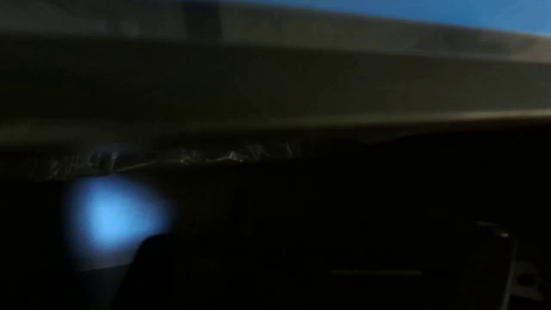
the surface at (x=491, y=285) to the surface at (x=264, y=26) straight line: 0.09 metres.
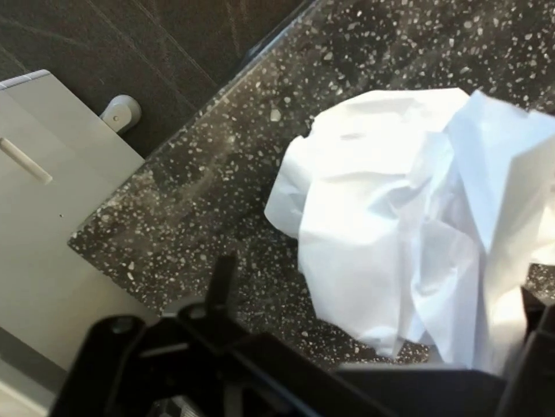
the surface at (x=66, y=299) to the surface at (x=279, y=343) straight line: 0.60 metres.
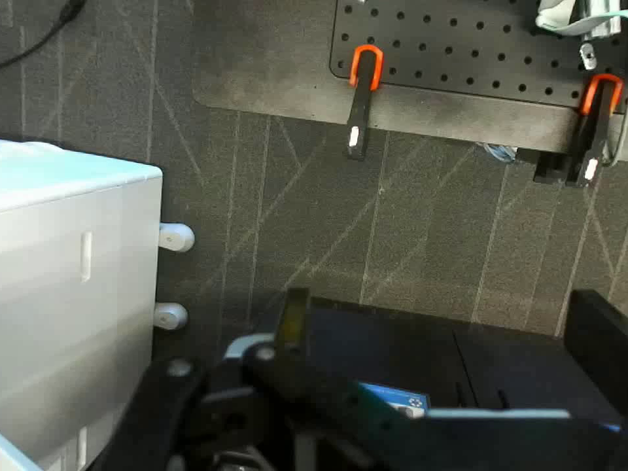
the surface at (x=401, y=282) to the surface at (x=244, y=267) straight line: 0.44 metres.
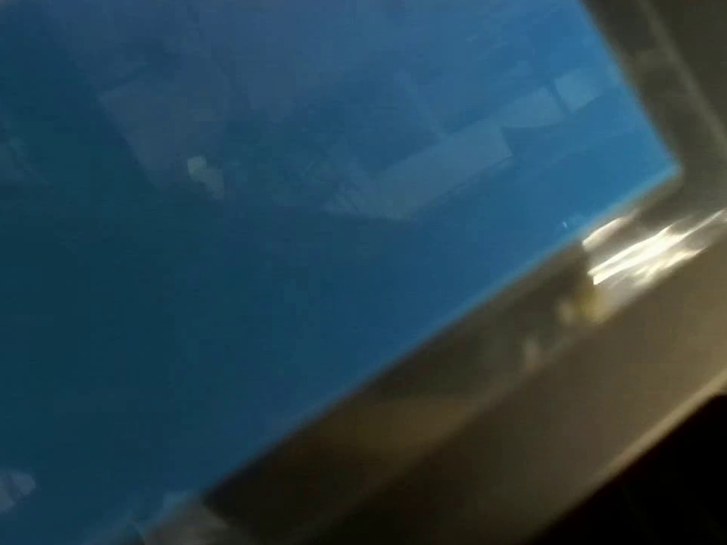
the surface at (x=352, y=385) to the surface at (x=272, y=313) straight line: 0.01 metres.
